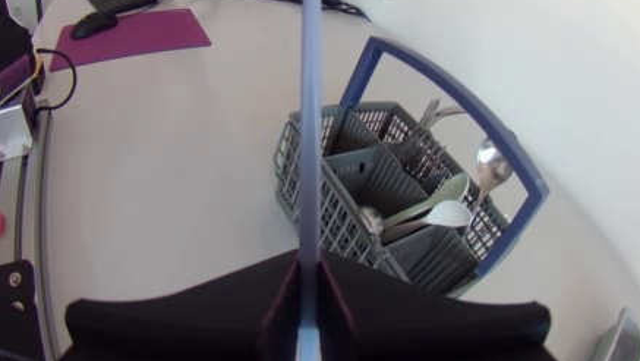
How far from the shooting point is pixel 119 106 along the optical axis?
44.2cm

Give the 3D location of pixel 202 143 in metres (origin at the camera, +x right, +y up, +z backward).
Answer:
(-0.159, 0.050, -0.433)

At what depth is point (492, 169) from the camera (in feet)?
0.981

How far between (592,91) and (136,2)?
111.2cm

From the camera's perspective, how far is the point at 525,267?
1.371 feet

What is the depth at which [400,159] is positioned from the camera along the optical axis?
1.168 ft

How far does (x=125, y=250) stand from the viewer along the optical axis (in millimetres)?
299

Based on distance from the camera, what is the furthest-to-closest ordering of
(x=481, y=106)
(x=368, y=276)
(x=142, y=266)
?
(x=142, y=266) > (x=481, y=106) > (x=368, y=276)

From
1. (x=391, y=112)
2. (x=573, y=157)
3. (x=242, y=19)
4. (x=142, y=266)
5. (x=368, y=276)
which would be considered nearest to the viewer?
(x=368, y=276)

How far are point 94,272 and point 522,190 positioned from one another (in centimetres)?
67.6

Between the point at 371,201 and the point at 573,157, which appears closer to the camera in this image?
the point at 371,201

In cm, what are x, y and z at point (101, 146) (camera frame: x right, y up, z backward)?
(-29.6, 4.4, -38.1)

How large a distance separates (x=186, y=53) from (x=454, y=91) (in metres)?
0.543

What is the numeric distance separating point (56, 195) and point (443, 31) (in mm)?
912

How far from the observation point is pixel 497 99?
71.6 cm

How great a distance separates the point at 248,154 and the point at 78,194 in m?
0.231

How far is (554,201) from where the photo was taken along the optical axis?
1.835 feet

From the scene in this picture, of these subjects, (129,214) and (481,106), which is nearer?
(481,106)

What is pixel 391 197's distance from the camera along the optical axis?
0.324 m

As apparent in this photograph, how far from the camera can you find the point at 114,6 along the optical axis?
2.174 feet

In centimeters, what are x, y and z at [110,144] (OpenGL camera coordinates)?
(-28.4, 4.7, -38.7)

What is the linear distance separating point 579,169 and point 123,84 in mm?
922
